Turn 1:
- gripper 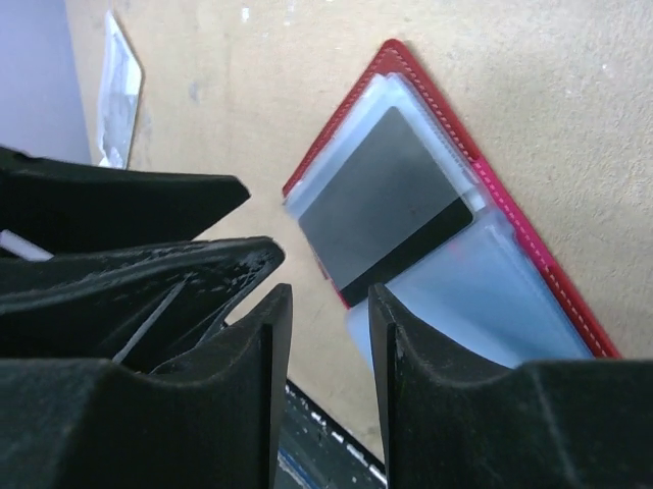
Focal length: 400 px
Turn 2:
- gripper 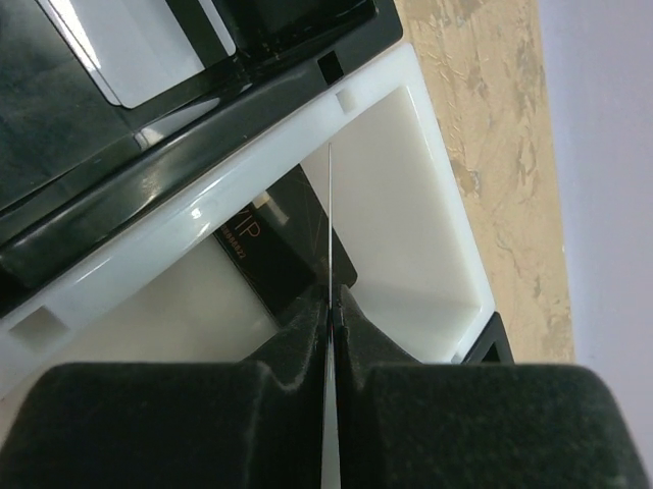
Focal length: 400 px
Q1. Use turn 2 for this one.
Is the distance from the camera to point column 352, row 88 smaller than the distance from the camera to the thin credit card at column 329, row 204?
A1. yes

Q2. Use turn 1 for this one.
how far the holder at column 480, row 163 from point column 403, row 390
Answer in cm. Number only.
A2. 8.8

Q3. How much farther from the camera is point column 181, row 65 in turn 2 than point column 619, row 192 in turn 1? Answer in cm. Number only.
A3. 3.8

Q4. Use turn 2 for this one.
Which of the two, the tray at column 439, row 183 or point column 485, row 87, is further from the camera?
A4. point column 485, row 87

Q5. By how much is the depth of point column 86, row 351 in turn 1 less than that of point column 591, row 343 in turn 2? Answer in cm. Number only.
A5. 36.8

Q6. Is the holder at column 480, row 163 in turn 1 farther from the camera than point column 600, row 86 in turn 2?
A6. no

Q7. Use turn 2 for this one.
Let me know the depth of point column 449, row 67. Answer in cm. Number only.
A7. 26.7

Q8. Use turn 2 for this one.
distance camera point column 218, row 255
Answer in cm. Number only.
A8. 17.3

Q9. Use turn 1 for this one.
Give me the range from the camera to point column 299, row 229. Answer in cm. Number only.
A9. 23.0

